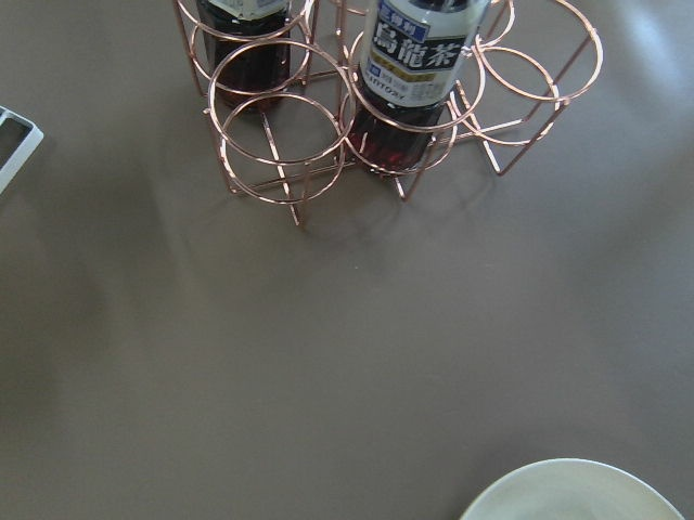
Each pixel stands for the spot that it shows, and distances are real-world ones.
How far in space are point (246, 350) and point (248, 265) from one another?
67mm

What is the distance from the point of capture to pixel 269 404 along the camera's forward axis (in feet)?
1.234

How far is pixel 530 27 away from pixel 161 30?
372 millimetres

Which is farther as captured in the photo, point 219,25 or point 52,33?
point 52,33

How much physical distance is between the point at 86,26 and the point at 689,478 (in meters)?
0.643

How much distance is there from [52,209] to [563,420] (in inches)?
17.32

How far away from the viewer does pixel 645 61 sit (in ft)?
1.820

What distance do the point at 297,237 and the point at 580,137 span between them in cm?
30.8

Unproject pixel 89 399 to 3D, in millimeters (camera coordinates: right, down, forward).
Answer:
(-181, 96, 353)

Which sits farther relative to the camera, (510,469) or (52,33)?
(52,33)

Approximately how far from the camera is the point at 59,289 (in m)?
0.369

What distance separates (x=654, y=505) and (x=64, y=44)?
23.62 inches

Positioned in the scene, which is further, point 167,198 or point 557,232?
point 557,232

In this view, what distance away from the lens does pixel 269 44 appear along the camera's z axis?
39.6cm

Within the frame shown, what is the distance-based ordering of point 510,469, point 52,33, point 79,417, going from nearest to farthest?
point 79,417 < point 510,469 < point 52,33

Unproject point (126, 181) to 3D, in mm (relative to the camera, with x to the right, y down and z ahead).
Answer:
(-176, -65, 402)

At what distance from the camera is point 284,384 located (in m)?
0.382

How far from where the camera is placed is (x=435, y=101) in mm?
358

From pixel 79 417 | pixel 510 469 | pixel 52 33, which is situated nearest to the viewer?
pixel 79 417

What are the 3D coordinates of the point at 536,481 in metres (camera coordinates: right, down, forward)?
(0.143, 0.167, 0.383)

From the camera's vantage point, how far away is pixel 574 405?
16.66 inches

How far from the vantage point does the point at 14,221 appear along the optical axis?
37.6 centimetres

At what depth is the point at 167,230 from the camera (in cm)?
39.7
